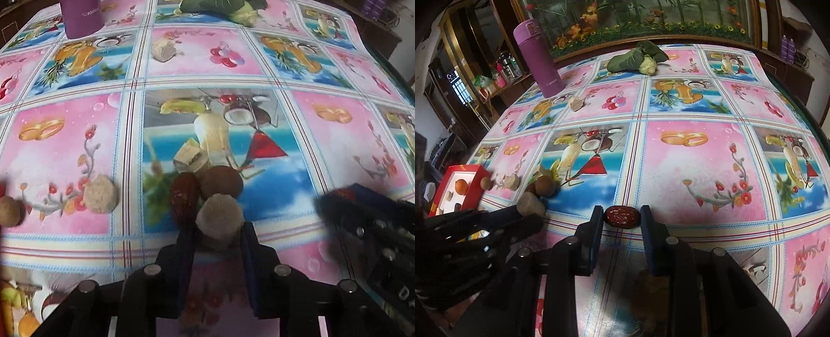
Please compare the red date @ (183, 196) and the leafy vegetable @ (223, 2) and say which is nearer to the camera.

The red date

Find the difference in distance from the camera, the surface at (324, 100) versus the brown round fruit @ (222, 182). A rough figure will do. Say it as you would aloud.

Nine centimetres

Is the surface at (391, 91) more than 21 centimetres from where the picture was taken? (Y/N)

Y

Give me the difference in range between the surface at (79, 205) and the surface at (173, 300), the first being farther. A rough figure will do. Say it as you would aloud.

Six centimetres

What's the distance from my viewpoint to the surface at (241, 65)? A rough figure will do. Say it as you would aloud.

Twenty-three centimetres

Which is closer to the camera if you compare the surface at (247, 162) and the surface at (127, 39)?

The surface at (247, 162)

